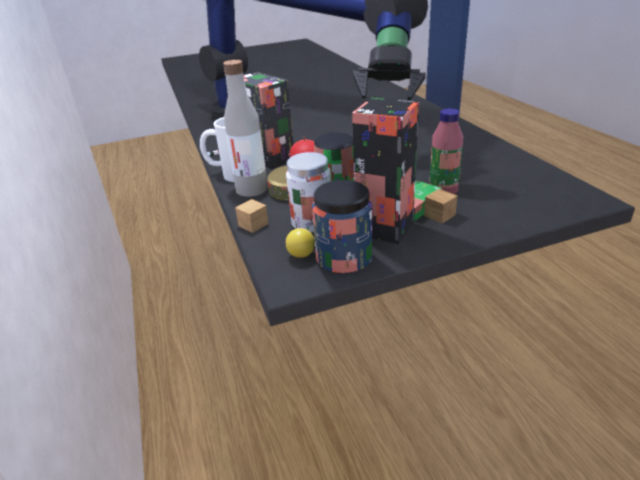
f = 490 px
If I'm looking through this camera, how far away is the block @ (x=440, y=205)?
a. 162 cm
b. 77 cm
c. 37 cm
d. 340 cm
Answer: b
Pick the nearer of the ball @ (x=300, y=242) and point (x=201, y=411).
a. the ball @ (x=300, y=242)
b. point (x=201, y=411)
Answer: a
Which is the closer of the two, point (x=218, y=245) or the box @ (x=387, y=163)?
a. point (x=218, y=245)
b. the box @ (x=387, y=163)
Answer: b
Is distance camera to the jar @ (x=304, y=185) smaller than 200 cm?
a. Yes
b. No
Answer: a
